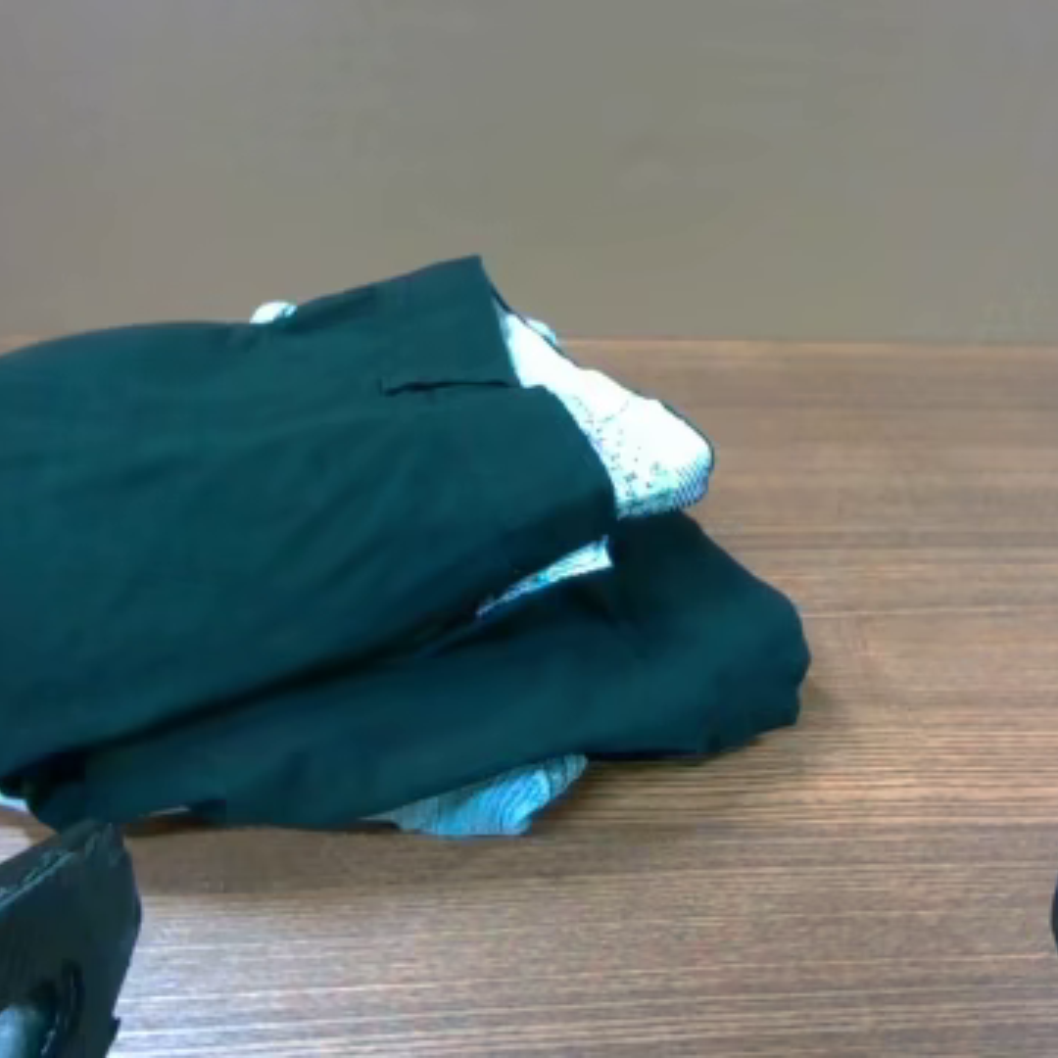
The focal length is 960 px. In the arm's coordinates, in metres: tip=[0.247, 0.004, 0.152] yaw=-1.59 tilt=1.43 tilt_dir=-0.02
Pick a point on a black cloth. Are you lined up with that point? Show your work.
Black cloth: pixel (227, 509)
Where the gripper would land if lowered straight down: below the image
Error right in the image ≈ -0.103 m
Error up in the image ≈ 0.163 m
Image right, in the arm's axes = (cos(yaw), sin(yaw)) = (cos(-1.59), sin(-1.59)) = (-0.019, -1.000)
Image up, in the arm's axes = (-sin(yaw), cos(yaw)) = (1.000, -0.019)
Move = error right × image right + error up × image up = -0.103 × (-0.019, -1.000) + 0.163 × (1.000, -0.019) = (0.165, 0.100) m
Goal = tip + move = (0.247, 0.004) + (0.165, 0.100) = (0.412, 0.104) m
Distance to move = √(0.165² + 0.100²) = 0.193 m
Lined up (within 0.02 m)? 0.193 ≥ 0.02, so no
